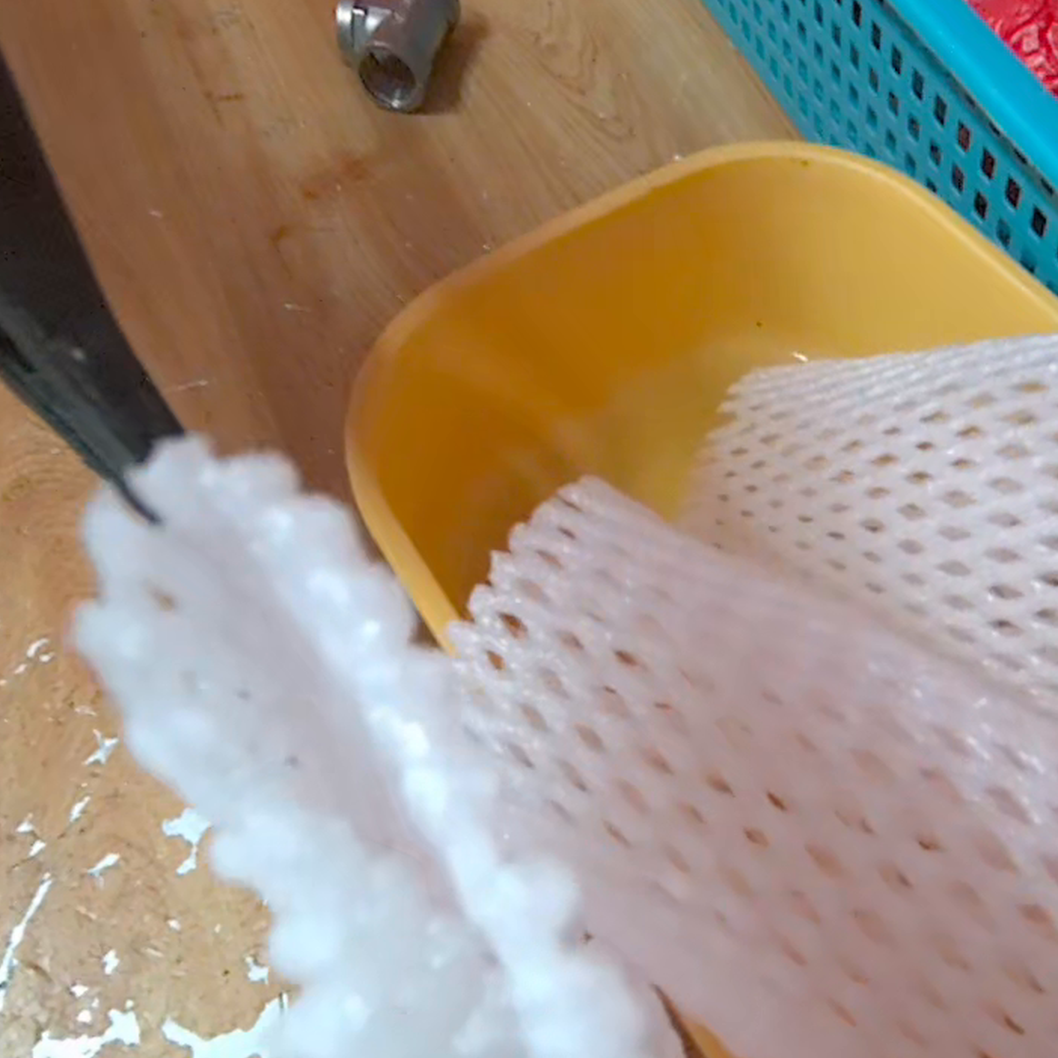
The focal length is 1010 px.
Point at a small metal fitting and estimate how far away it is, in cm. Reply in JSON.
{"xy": [400, 33], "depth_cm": 32.7}
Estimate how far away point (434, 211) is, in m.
0.310
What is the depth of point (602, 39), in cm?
34.8
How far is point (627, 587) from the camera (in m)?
0.196
